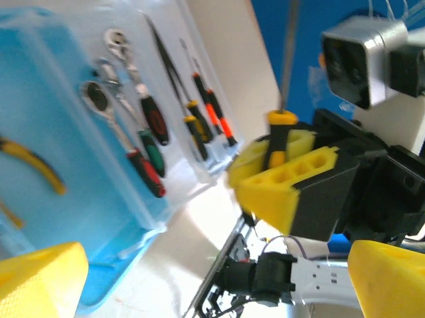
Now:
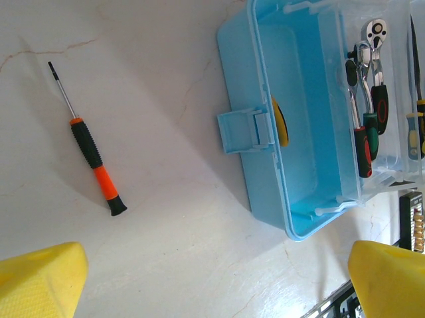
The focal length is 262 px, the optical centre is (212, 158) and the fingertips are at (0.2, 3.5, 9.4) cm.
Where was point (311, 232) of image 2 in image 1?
[112, 289]
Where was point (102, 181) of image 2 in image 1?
out of view
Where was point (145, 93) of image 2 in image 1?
out of view
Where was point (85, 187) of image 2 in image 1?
out of view
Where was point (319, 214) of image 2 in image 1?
[124, 258]
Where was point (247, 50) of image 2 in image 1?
out of view
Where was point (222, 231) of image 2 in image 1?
out of view
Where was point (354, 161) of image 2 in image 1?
[138, 188]
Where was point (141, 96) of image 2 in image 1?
out of view
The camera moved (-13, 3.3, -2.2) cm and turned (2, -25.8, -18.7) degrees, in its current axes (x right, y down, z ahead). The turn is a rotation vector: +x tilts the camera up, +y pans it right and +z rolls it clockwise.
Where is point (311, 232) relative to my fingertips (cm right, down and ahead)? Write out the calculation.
In image 1: (112, 289)
Lens distortion: small
Corrected for the turn = (112, 289) rotated by (-2, 25.8, 18.7) degrees = (197, 270)
Shift in x = 197 - 311 = -114 px
Pixels from centre = 197 - 212 = -15 px
Depth = (focal length * move right - pixels from centre * move ahead) / shift = (262 * (-13) - (-15) * (-2.2)) / (-114) = (-3406 - 33) / (-114) = -3439 / (-114) = 30.2 cm
Right of the camera = (x - centre x) * depth / focal length = (311 - 212) * 30.2 / 262 = 11.4 cm
Down from the camera = (y - centre y) * depth / focal length = (232 - 158) * 30.2 / 262 = 8.5 cm
Offset = (right, down, depth) - fingertips = (11.4, 8.5, 30.2) - (0.2, 3.5, 9.4) = (11.2, 5.0, 20.8) cm
Would the fingertips close on that exact spot? no
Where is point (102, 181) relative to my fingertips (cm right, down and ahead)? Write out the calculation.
In image 1: out of view, so can't triangulate
Depth: about 23.6 cm
Right of the camera = (x - centre x) * depth / focal length = (102 - 212) * 23.6 / 262 = -9.9 cm
Down from the camera = (y - centre y) * depth / focal length = (181 - 158) * 23.6 / 262 = 2.1 cm
Offset = (right, down, depth) - fingertips = (-9.9, 2.1, 23.6) - (0.2, 3.5, 9.4) = (-10.1, -1.4, 14.2) cm
Would the fingertips close on that exact spot? no
